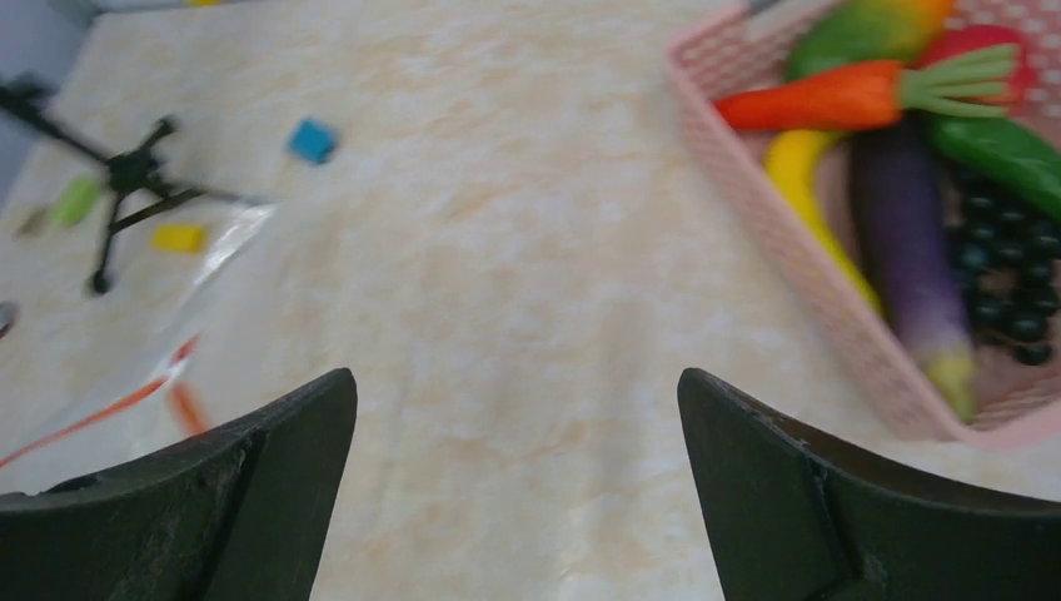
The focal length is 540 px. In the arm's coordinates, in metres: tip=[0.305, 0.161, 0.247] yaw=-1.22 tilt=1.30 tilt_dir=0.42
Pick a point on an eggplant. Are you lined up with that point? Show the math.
Eggplant: at (896, 197)
Where the gripper would land if lowered straight down: (610, 474)
Error right in the picture ≈ 0.185 m
Error up in the picture ≈ 0.144 m
Picture right, in the arm's axes = (cos(yaw), sin(yaw)) = (cos(-1.22), sin(-1.22)) = (0.344, -0.939)
Picture up, in the arm's axes = (-sin(yaw), cos(yaw)) = (0.939, 0.344)
Move = error right × picture right + error up × picture up = 0.185 × (0.344, -0.939) + 0.144 × (0.939, 0.344) = (0.199, -0.124) m
New position = tip + move = (0.305, 0.161) + (0.199, -0.124) = (0.504, 0.037) m
Distance to move = √(0.199² + (-0.124)²) = 0.234 m
Lined up (within 0.02 m)? 0.234 ≥ 0.02, so no
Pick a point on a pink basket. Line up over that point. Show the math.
Pink basket: at (723, 59)
Where the gripper would land if lowered straight down: (610, 474)
Error right in the picture ≈ 0.105 m
Error up in the picture ≈ 0.268 m
Picture right, in the arm's axes = (cos(yaw), sin(yaw)) = (cos(-1.22), sin(-1.22)) = (0.344, -0.939)
Picture up, in the arm's axes = (-sin(yaw), cos(yaw)) = (0.939, 0.344)
Move = error right × picture right + error up × picture up = 0.105 × (0.344, -0.939) + 0.268 × (0.939, 0.344) = (0.288, -0.006) m
New position = tip + move = (0.305, 0.161) + (0.288, -0.006) = (0.593, 0.155) m
Distance to move = √(0.288² + (-0.006)²) = 0.288 m
Lined up already (within 0.02 m)? 0.288 ≥ 0.02, so no
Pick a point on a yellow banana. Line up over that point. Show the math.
Yellow banana: at (801, 144)
Where the gripper would land if lowered straight down: (610, 474)
Error right in the picture ≈ 0.146 m
Error up in the picture ≈ 0.201 m
Picture right, in the arm's axes = (cos(yaw), sin(yaw)) = (cos(-1.22), sin(-1.22)) = (0.344, -0.939)
Picture up, in the arm's axes = (-sin(yaw), cos(yaw)) = (0.939, 0.344)
Move = error right × picture right + error up × picture up = 0.146 × (0.344, -0.939) + 0.201 × (0.939, 0.344) = (0.239, -0.068) m
New position = tip + move = (0.305, 0.161) + (0.239, -0.068) = (0.544, 0.093) m
Distance to move = √(0.239² + (-0.068)²) = 0.248 m
Lined up already (within 0.02 m)? 0.248 ≥ 0.02, so no
